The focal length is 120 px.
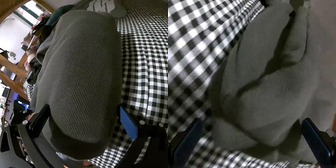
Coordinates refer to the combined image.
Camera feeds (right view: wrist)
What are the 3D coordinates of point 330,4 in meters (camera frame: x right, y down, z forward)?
(0.835, -0.866, 0.885)

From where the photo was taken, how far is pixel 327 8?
93.1cm

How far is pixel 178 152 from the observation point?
0.060 m

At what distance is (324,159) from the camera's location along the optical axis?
61 millimetres

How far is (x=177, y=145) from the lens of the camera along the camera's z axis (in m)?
0.063

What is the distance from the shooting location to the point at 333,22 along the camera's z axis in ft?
3.327

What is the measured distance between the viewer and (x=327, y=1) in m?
0.875

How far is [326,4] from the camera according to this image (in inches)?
35.53

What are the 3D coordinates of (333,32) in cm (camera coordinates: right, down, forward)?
(94.0, -60.9, 108.5)

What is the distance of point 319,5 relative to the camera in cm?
93.7

